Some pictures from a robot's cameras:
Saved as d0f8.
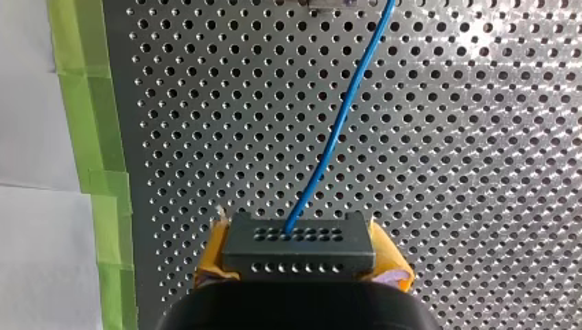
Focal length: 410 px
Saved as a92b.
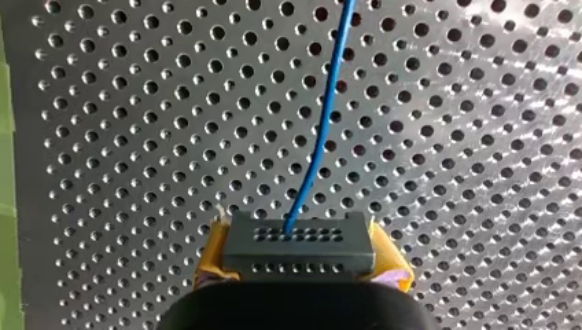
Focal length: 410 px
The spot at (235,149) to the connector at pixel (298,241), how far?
About 17.4 centimetres.
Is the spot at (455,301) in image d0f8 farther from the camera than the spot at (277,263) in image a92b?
Yes.
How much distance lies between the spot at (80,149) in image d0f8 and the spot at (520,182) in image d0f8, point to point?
About 43.4 centimetres.
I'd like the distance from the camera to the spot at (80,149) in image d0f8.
About 40.8 centimetres.
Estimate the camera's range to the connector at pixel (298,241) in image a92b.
About 11.6 centimetres.
